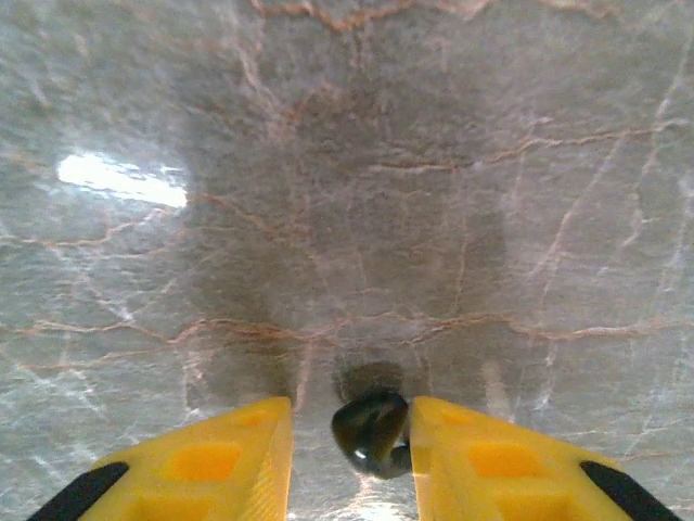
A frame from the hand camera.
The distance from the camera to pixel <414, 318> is 78 mm.
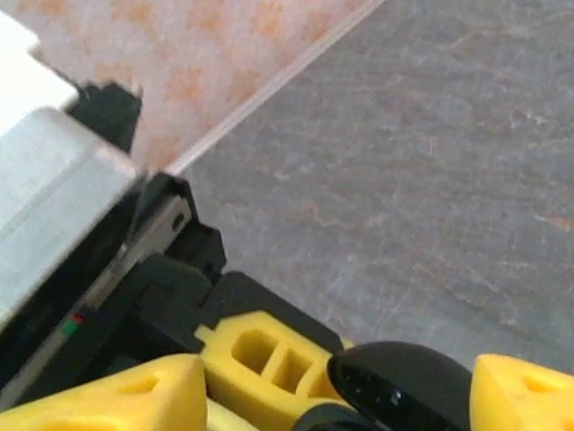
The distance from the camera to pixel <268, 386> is 151 mm.
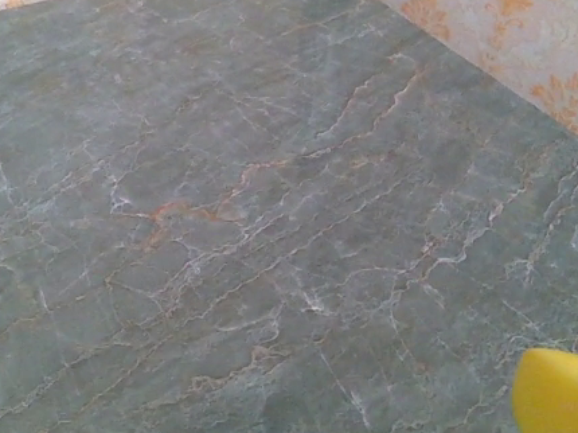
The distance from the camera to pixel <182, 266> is 215 mm.
